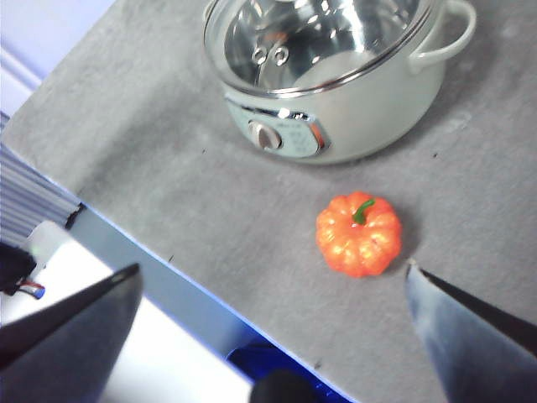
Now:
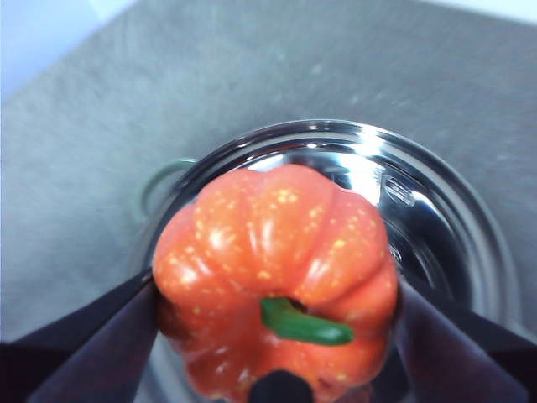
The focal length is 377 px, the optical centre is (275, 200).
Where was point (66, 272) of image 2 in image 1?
[160, 115]
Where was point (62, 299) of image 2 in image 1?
[161, 130]
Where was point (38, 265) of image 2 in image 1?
[140, 117]
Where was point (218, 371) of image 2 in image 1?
on the gripper
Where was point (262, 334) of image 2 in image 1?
moved
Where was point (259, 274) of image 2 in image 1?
moved
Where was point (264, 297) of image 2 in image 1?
moved
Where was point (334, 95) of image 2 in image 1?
out of view
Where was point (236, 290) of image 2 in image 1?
moved
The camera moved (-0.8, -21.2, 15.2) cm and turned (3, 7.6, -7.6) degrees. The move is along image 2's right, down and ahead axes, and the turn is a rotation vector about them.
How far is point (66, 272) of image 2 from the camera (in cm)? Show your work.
Same point in image 1: (160, 115)
Lens distortion: small
With the camera's turn undone = (160, 115) rotated by (-3, -7.6, 7.6) degrees = (116, 114)
Shift in y = 114 - 272 = -158 px
Pixels from centre = 114 - 200 = -86 px
Depth = (focal length * move down - pixels from centre * move ahead) / shift = (377 * (-21.2) - (-86) * 15.2) / (-158) = (-7992.4 - (-1307.2)) / (-158) = -6685.2 / (-158) = 42.3 cm
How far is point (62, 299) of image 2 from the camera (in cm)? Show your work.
Same point in image 1: (161, 130)
Lens distortion: small
With the camera's turn undone = (161, 130) rotated by (-3, -7.6, 7.6) degrees = (115, 129)
Shift in y = 129 - 299 = -170 px
Pixels from centre = 129 - 200 = -71 px
Depth = (focal length * move down - pixels from centre * move ahead) / shift = (377 * (-21.2) - (-71) * 15.2) / (-170) = (-7992.4 - (-1079.2)) / (-170) = -6913.2 / (-170) = 40.7 cm
